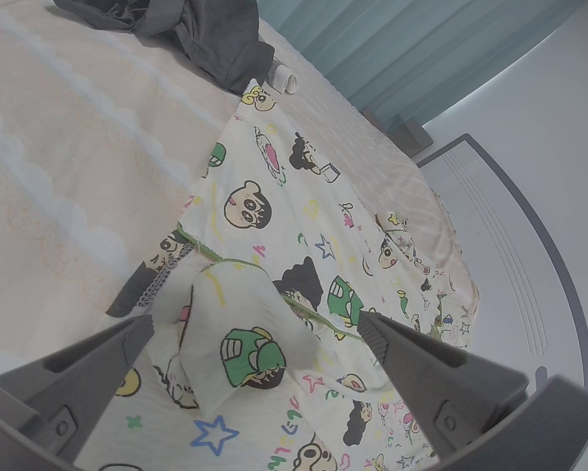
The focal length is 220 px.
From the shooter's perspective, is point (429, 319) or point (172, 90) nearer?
point (172, 90)

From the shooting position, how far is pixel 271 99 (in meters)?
0.224

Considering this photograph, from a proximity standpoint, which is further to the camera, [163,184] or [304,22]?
[304,22]

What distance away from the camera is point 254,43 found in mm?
216

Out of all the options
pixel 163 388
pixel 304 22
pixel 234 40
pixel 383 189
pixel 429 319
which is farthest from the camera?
pixel 304 22

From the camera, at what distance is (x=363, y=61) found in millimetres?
1047

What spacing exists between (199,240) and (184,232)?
0.036 feet

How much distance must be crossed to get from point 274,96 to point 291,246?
278mm

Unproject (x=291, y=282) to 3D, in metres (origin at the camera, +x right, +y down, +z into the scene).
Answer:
(-0.001, 0.037, 0.168)

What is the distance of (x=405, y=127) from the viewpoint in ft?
4.299

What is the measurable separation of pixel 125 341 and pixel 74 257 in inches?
2.07

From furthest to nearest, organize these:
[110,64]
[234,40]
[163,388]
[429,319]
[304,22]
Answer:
1. [304,22]
2. [429,319]
3. [234,40]
4. [110,64]
5. [163,388]

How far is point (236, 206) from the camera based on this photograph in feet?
0.520

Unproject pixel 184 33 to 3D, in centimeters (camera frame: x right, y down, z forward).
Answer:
(-10.7, -21.2, 15.1)

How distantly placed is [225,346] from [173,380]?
0.106ft

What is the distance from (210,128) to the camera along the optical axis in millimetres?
174

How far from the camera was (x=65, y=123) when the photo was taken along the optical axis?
3.09 inches

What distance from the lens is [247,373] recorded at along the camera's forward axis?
112 millimetres

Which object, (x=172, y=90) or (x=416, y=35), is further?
(x=416, y=35)

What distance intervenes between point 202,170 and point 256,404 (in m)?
0.162

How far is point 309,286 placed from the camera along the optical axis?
0.590ft

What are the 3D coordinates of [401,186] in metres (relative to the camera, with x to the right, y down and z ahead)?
(0.335, -0.141, 0.637)

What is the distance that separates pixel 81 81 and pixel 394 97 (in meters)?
1.643
